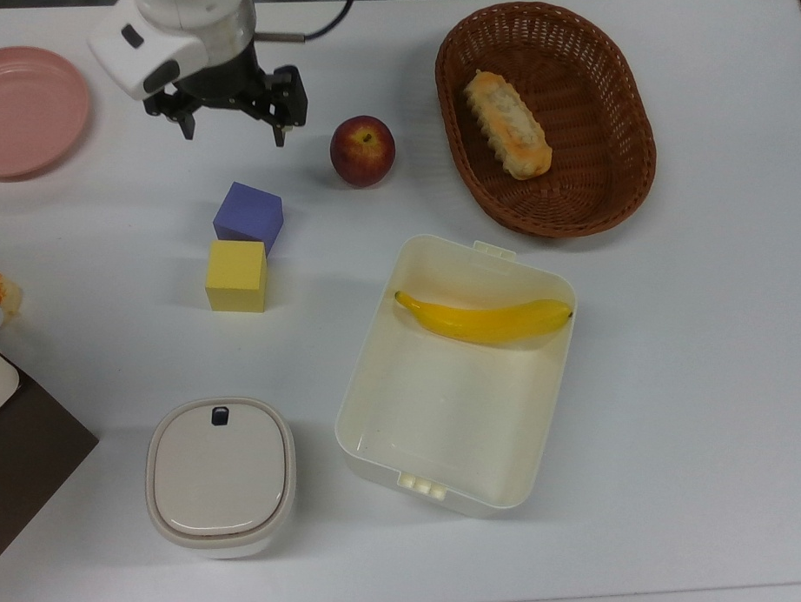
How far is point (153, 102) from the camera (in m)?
0.720
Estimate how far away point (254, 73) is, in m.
0.668
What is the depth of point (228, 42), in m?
0.596
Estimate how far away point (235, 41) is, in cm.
60.0
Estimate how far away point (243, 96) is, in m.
0.699
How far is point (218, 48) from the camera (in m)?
0.594
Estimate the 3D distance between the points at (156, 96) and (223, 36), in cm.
15.2
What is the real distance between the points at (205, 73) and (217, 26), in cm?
6.2
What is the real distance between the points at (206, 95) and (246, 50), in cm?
5.4
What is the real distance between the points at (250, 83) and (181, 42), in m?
0.114
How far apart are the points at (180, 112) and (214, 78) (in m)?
0.110
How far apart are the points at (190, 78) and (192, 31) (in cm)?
7.3
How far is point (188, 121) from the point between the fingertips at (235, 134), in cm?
4.8
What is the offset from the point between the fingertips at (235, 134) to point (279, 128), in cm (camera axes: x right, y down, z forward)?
4.8, 0.0, -3.2
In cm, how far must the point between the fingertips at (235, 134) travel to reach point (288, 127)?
6.0
